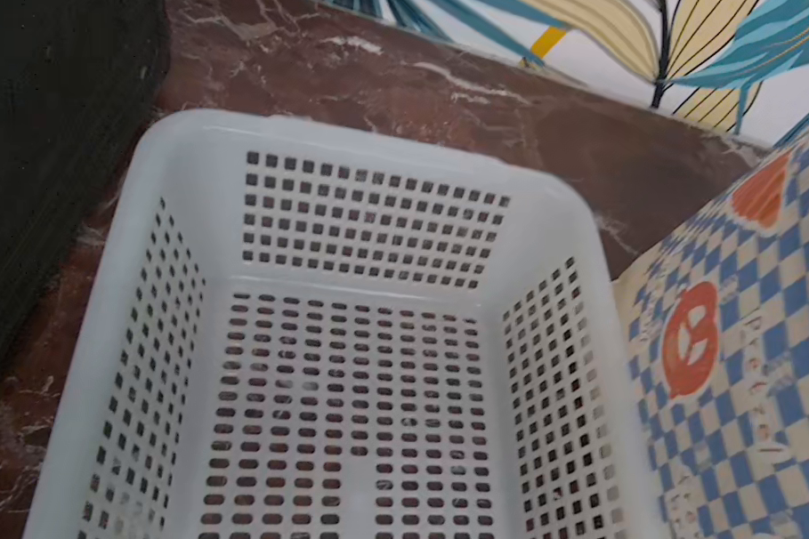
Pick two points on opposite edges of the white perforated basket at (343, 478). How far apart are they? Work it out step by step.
Actual size ≈ 26.7 cm
Edges: (42, 475), (648, 475)
Size in the image = 648 - 42 = 606 px
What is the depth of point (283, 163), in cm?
34.7
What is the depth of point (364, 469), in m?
0.360
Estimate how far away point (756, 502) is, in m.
0.230
